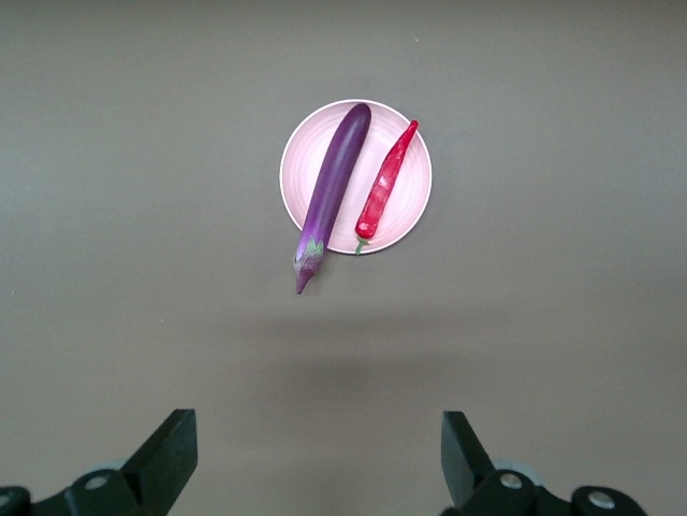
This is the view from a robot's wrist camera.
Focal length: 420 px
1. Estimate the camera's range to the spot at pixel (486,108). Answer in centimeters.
About 54.2 centimeters from the camera.
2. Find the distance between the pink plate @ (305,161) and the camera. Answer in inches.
The camera is 21.7 inches from the pink plate @ (305,161).
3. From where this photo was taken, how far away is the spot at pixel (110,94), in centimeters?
Its depth is about 56.3 centimeters.
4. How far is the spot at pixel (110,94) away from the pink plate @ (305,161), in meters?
Approximately 0.286 meters.
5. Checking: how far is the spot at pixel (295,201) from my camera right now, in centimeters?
Looks like 55.0 centimeters.
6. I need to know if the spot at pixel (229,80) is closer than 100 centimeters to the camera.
yes
